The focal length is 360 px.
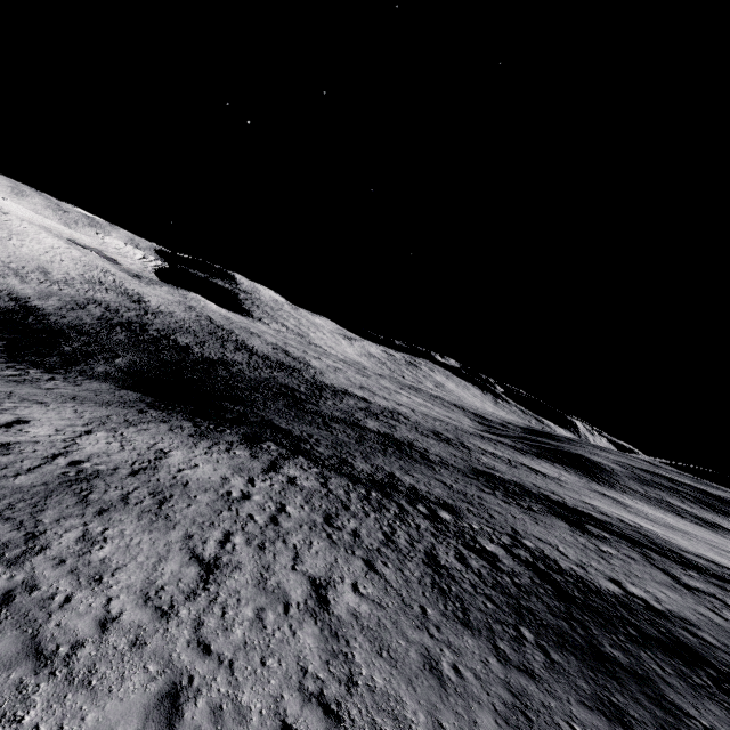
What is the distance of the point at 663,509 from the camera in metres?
55.2

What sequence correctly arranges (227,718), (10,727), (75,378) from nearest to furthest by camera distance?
(10,727), (227,718), (75,378)

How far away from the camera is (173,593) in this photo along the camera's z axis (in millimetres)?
8594

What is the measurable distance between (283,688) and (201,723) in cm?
162

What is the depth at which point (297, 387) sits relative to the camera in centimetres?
6238

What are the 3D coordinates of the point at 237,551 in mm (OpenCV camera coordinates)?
(-3925, 5756, 11266)

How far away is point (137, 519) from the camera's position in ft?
37.0

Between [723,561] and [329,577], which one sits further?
[723,561]

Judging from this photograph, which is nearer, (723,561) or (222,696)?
(222,696)

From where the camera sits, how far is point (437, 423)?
71125mm

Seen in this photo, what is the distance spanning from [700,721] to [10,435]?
25317 mm

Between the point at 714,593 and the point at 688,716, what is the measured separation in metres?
14.1

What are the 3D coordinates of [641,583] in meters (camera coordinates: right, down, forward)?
(13.64, 10.77, 18.00)

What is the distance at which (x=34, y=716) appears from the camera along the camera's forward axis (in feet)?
17.2

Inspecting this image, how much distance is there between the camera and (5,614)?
6.69 metres

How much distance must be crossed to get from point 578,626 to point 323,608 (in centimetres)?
932

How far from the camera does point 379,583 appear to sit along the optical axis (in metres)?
11.9

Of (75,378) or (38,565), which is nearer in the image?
(38,565)

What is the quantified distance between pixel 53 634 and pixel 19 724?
1726mm

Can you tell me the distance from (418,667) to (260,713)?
4.03m

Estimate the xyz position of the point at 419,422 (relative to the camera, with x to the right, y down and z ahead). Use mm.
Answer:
(9421, 10016, 63469)

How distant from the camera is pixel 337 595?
10.6m

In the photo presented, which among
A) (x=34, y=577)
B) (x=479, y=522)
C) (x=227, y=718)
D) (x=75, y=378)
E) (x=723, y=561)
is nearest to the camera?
(x=227, y=718)
